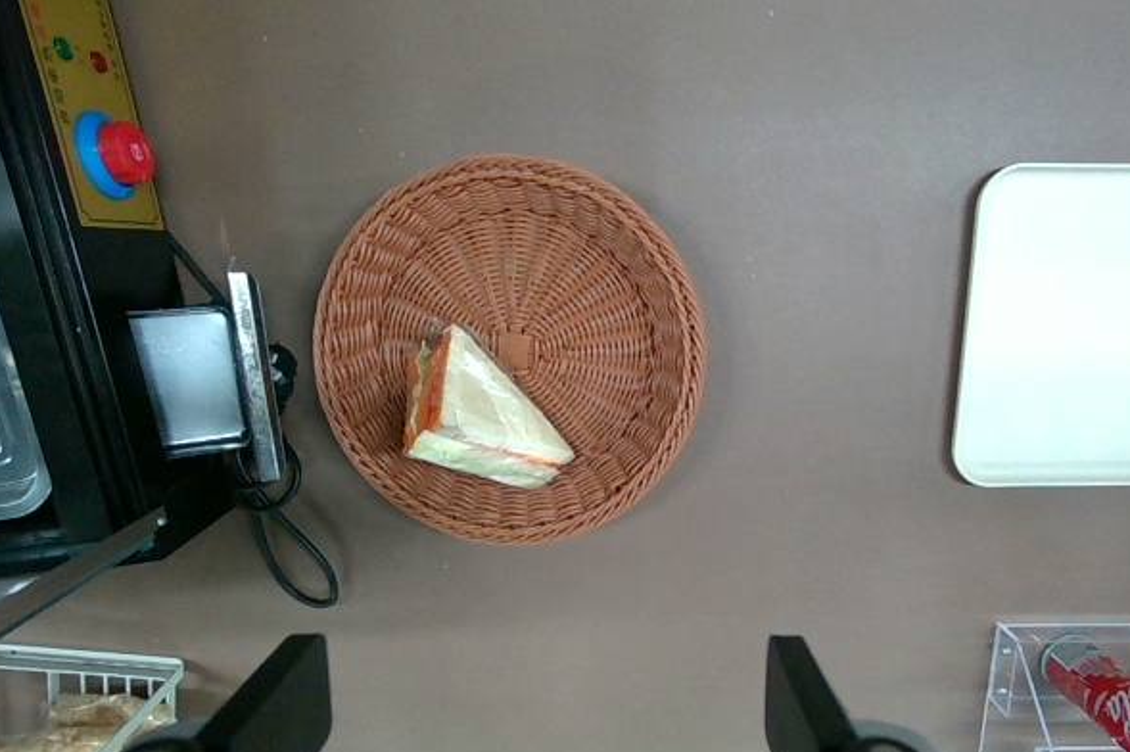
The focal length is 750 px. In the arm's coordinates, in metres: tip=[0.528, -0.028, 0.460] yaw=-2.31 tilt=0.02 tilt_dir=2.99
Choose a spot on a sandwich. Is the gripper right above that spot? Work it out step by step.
Sandwich: at (474, 424)
Going straight down, the gripper lands at: (586, 374)
Error right in the image ~ -0.075 m
Error up in the image ~ -0.021 m
Image right, in the arm's axes = (cos(yaw), sin(yaw)) = (cos(-2.31), sin(-2.31)) = (-0.674, -0.739)
Image up, in the arm's axes = (-sin(yaw), cos(yaw)) = (0.739, -0.674)
Move = error right * image right + error up * image up = -0.075 * (-0.674, -0.739) + (-0.021) * (0.739, -0.674) = (0.035, 0.070) m
New position = tip + move = (0.528, -0.028) + (0.035, 0.070) = (0.563, 0.042) m
Length of the move = sqrt(0.035**2 + 0.070**2) = 0.078 m
Lined up (within 0.02 m)? 0.078 >= 0.02, so no
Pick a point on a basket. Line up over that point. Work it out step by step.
Basket: at (524, 252)
Going straight down, the gripper lands at: (586, 374)
Error right in the image ~ -0.046 m
Error up in the image ~ 0.096 m
Image right, in the arm's axes = (cos(yaw), sin(yaw)) = (cos(-2.31), sin(-2.31)) = (-0.674, -0.739)
Image up, in the arm's axes = (-sin(yaw), cos(yaw)) = (0.739, -0.674)
Move = error right * image right + error up * image up = -0.046 * (-0.674, -0.739) + 0.096 * (0.739, -0.674) = (0.102, -0.031) m
New position = tip + move = (0.528, -0.028) + (0.102, -0.031) = (0.630, -0.059) m
Length of the move = sqrt(0.102**2 + (-0.031)**2) = 0.107 m
Lined up before moving (within 0.02 m)? 0.107 >= 0.02, so no
